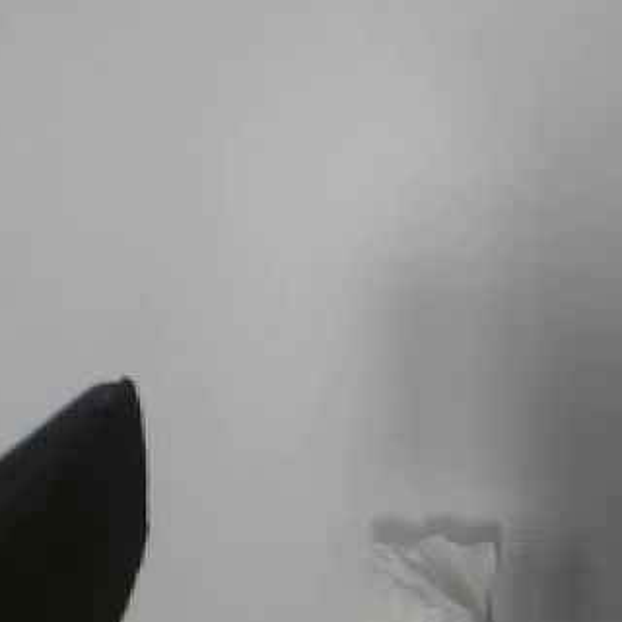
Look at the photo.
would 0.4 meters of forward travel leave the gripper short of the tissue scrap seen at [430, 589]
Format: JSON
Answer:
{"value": false}
